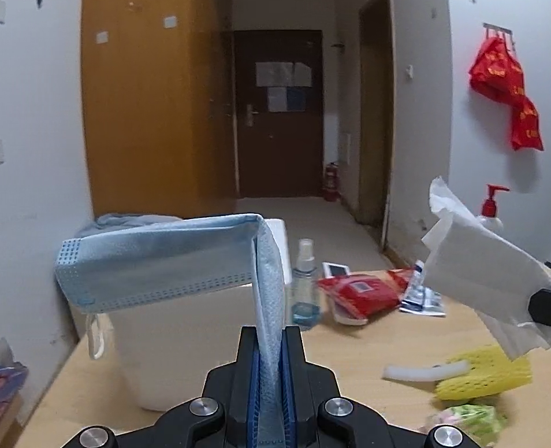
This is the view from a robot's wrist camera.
camera depth of the spot at (17,121) ... 1.048 meters
closest between the spot at (63,300) and the spot at (185,275) ... the spot at (185,275)
larger camera distance the spot at (158,62) or the spot at (532,388) ... the spot at (158,62)
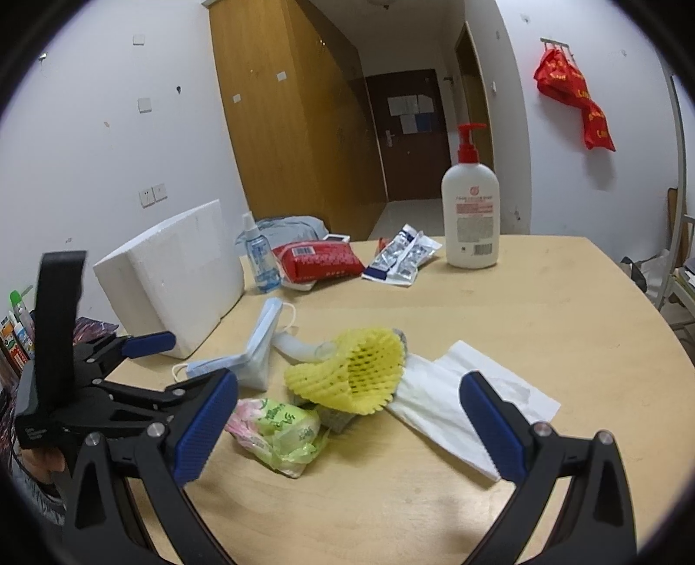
camera depth of the spot at (227,189) ... 1.545 meters
closest between the spot at (292,336) and the spot at (213,403) ... the spot at (213,403)
larger camera distance the spot at (231,126) or the spot at (329,400) ... the spot at (231,126)
